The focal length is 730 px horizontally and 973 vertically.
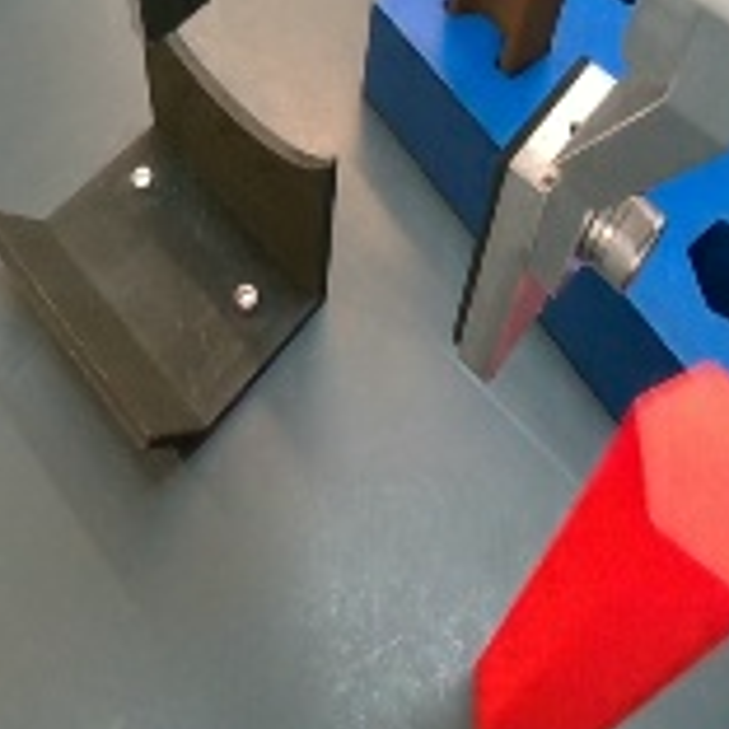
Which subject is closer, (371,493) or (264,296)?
(371,493)

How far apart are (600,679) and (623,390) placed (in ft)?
0.469

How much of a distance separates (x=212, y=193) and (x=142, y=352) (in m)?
0.076

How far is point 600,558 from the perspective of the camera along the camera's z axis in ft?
0.607

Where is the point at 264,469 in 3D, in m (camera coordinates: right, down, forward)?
(-0.043, 0.033, 0.312)

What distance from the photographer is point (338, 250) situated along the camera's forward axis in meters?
0.360

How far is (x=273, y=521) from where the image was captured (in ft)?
0.999

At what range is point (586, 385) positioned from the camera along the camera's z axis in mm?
346

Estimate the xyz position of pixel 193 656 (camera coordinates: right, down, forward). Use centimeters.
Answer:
(-6.6, 8.4, 28.0)

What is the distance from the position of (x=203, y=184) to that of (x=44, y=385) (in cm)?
10.7

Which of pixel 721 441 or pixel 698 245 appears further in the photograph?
pixel 698 245

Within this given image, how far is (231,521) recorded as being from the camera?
0.991 feet

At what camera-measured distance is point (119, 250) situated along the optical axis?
338mm

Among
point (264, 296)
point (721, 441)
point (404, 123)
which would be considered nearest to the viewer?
point (721, 441)

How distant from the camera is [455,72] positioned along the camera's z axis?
345mm

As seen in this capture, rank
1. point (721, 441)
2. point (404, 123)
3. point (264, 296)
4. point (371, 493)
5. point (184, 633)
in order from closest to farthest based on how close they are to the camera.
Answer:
1. point (721, 441)
2. point (184, 633)
3. point (371, 493)
4. point (264, 296)
5. point (404, 123)

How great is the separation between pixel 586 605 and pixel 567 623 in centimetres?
1.2

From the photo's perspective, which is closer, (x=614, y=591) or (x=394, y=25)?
(x=614, y=591)

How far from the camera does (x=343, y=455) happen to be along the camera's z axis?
31.9 cm

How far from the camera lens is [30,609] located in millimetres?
279

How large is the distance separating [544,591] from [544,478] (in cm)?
10.9

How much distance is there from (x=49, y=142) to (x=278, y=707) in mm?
246

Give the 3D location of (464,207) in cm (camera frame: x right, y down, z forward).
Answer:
(5.0, -5.9, 36.9)
